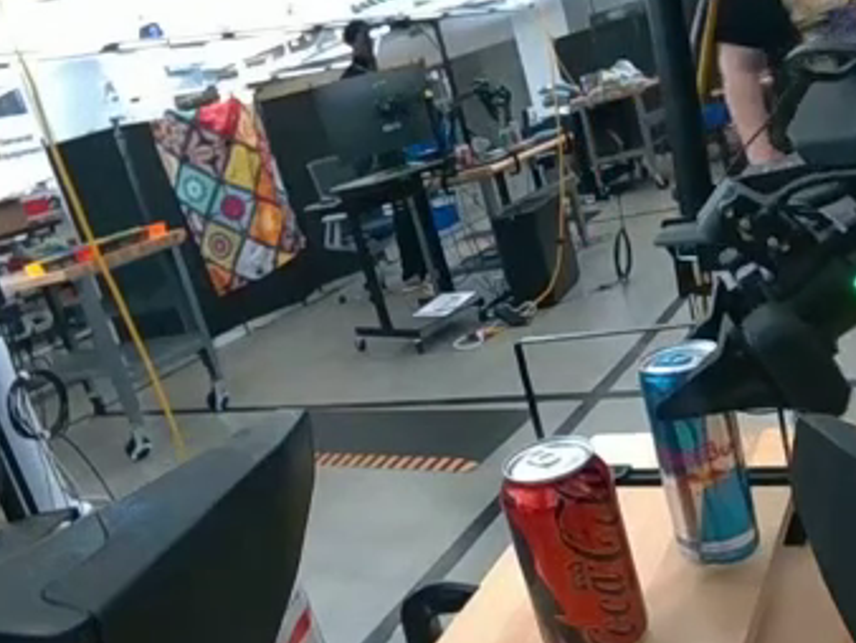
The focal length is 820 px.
In image terms, is the blue can at (695, 444) left of the end effector? Reply YES or NO.

NO

To point the jaws dead-on at the red cola can at (571, 548), how much should they move horizontally and vertically in the tool frame? Reply in plain English.

Shift 1.5 inches to the right and 9.0 inches down.

If we only count the gripper's forward direction, how far is the red cola can at (571, 548) from the fingertips? Reply in plain English.

11.3 inches ahead.

